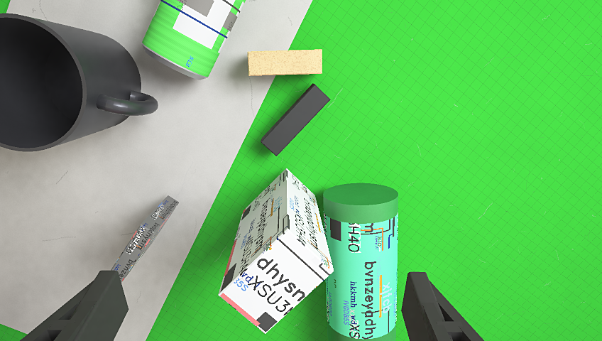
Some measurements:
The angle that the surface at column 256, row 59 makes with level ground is 0°.
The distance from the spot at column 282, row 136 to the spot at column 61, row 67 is 19.0 cm.
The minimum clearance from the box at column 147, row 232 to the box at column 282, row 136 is 9.5 cm.
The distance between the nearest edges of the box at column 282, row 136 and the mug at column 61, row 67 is 8.4 cm.
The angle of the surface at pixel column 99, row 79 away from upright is 0°.
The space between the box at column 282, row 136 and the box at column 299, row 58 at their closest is 0.8 cm.
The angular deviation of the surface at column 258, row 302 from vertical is 90°.
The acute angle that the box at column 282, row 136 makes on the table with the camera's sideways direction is 46°.
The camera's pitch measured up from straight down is 14°.
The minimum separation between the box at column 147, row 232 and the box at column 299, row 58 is 13.1 cm.
